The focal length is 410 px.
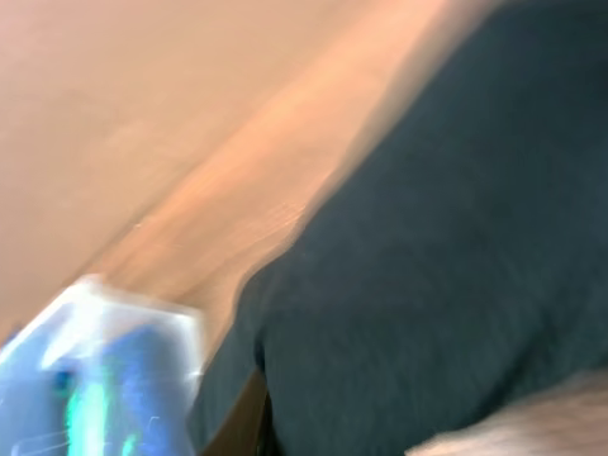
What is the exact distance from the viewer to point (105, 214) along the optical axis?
600 millimetres

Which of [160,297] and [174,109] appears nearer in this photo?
[174,109]

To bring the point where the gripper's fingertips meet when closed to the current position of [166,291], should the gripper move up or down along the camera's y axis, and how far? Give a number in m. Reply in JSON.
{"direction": "down", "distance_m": 0.047}

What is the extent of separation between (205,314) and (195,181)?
179mm

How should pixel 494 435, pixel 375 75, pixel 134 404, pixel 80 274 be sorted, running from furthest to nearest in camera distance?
pixel 80 274, pixel 375 75, pixel 134 404, pixel 494 435

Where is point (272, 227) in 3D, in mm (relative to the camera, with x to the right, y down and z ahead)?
(-33, -1, 435)

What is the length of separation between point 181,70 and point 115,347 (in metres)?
0.29

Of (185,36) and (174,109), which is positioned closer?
(185,36)

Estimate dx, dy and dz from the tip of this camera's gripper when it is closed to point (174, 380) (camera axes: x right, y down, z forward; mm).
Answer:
(-133, 123, 326)

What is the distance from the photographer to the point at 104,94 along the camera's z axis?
17.05 inches

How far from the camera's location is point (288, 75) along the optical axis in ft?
1.54

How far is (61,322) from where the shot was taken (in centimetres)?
42.8

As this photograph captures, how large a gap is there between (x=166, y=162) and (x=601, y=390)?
500 mm

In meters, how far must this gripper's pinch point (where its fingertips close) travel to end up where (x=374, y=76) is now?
0.36

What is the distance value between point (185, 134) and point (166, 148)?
3.4 cm

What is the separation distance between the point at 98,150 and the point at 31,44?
143 millimetres

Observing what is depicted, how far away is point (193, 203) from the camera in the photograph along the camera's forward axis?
0.53 meters

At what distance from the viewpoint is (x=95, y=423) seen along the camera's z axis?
0.33 meters

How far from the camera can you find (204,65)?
43.4 cm

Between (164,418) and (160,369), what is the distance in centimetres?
4.8

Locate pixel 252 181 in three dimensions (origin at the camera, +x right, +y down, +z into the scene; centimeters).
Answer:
(-5.9, -5.3, 47.2)

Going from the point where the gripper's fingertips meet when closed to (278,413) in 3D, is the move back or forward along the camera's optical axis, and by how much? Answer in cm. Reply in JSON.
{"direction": "back", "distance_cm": 2.9}

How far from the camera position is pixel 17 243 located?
604 millimetres

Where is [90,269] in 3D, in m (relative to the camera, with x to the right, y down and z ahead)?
(-0.353, 0.068, 0.674)

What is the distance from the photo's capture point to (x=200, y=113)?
488 millimetres

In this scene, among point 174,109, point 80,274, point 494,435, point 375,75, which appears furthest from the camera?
point 80,274

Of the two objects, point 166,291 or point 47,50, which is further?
point 166,291
